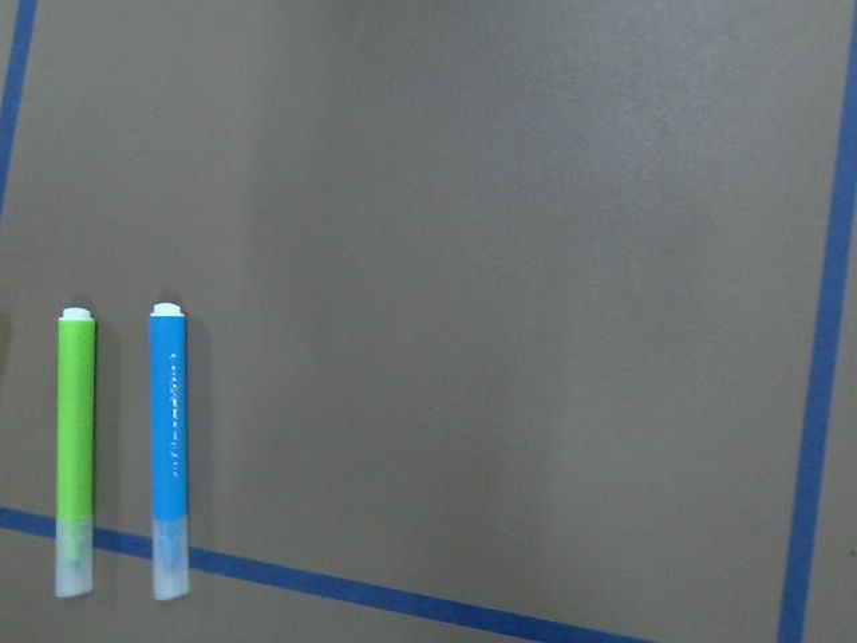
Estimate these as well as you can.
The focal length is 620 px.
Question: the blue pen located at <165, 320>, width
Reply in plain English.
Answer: Close to 0.6 inches.

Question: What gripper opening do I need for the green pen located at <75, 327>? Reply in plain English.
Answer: I'd say 0.6 inches.

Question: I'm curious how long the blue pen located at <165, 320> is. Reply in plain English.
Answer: Looks like 5.3 inches.

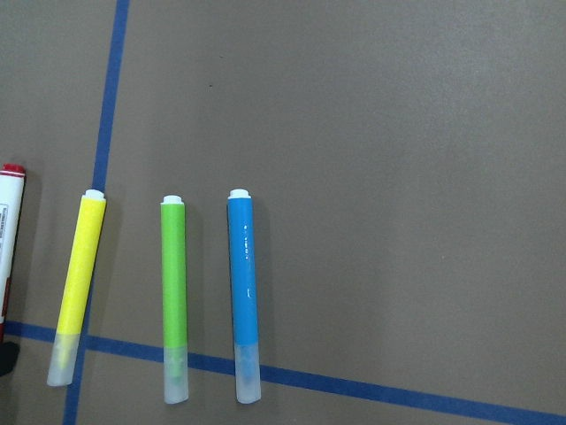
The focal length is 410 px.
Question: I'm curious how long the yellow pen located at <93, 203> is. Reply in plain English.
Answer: Looks like 5.2 inches.

